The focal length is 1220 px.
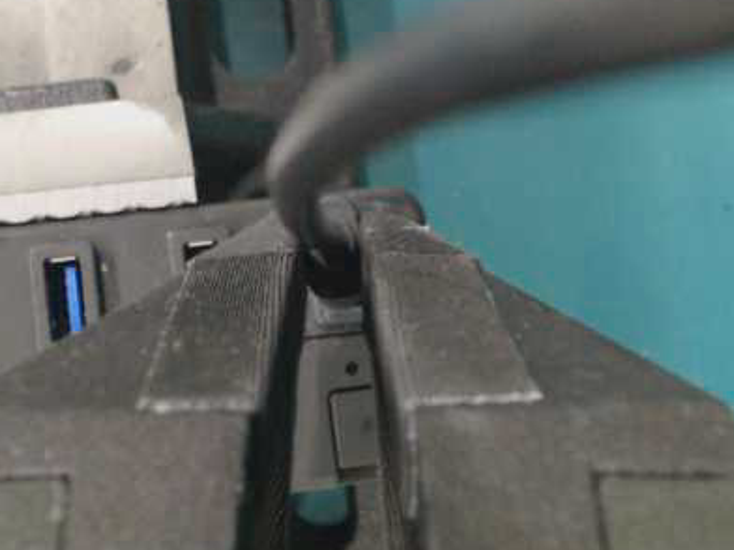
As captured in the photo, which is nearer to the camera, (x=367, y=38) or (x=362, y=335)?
(x=362, y=335)

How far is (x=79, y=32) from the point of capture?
0.211 m

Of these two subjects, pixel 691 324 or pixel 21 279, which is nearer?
pixel 21 279

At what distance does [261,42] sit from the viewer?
0.808ft

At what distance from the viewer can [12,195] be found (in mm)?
181

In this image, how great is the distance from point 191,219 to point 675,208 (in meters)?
0.113

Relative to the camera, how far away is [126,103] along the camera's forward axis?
0.185 m

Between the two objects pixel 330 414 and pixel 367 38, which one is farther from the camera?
pixel 367 38

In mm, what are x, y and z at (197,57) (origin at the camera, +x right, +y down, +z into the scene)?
(-32, -41, 226)

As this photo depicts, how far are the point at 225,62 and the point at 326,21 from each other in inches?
0.89

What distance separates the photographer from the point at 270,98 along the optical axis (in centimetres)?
23.3

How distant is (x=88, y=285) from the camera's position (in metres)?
0.179

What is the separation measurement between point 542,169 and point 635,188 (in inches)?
0.78

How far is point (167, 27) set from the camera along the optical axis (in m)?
0.213

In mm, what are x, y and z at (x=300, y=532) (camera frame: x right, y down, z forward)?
(-13, 49, 231)

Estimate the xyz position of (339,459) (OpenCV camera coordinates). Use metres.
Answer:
(-0.004, 0.028, 0.184)

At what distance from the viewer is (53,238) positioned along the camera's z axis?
7.11 inches

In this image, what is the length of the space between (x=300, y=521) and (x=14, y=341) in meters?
0.077

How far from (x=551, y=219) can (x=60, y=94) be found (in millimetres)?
106

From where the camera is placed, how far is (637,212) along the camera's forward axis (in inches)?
9.86
